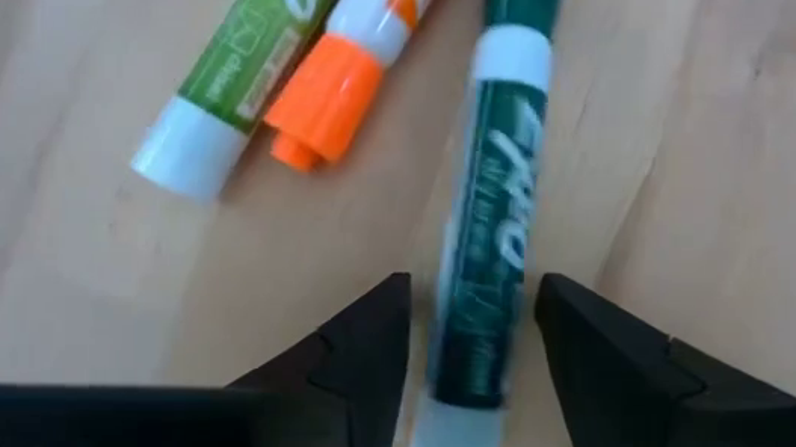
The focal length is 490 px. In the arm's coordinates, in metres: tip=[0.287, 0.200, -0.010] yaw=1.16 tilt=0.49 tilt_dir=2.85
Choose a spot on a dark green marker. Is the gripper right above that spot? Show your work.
Dark green marker: at (496, 221)
Spot straight below the gripper: (477, 295)
Gap right in the image ≈ 0.003 m
Gap up in the image ≈ 0.015 m
Image right, in the arm's axes = (cos(yaw), sin(yaw)) = (cos(1.16), sin(1.16)) = (0.399, 0.917)
Image up, in the arm's axes = (-sin(yaw), cos(yaw)) = (-0.917, 0.399)
Move = gap right × image right + gap up × image up = 0.003 × (0.399, 0.917) + 0.015 × (-0.917, 0.399) = (-0.013, 0.009) m
Target = tip + move = (0.287, 0.200) + (-0.013, 0.009) = (0.274, 0.209) m
Distance to move = √((-0.013)² + 0.009²) = 0.016 m
Lined up (within 0.02 m)? 0.016 < 0.02, so yes
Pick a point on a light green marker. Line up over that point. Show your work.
Light green marker: at (246, 62)
Spot straight below the gripper: (477, 295)
Gap right in the image ≈ -0.048 m
Gap up in the image ≈ 0.049 m
Image right, in the arm's axes = (cos(yaw), sin(yaw)) = (cos(1.16), sin(1.16)) = (0.399, 0.917)
Image up, in the arm's axes = (-sin(yaw), cos(yaw)) = (-0.917, 0.399)
Move = gap right × image right + gap up × image up = -0.048 × (0.399, 0.917) + 0.049 × (-0.917, 0.399) = (-0.064, -0.024) m
Target = tip + move = (0.287, 0.200) + (-0.064, -0.024) = (0.223, 0.176) m
Distance to move = √((-0.064)² + (-0.024)²) = 0.068 m
Already lined up (within 0.02 m)? 0.068 ≥ 0.02, so no
